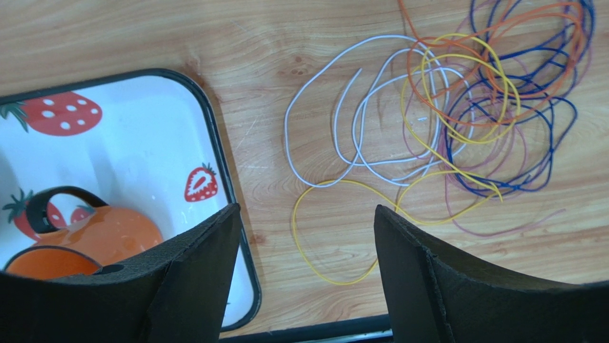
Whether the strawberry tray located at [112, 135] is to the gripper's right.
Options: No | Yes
No
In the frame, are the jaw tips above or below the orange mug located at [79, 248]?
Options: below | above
above
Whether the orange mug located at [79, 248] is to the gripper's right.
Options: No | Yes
No
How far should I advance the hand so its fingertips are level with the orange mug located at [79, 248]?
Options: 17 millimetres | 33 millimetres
17 millimetres
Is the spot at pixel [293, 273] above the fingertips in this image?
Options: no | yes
no
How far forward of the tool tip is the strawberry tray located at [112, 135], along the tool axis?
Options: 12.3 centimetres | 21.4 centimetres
12.3 centimetres
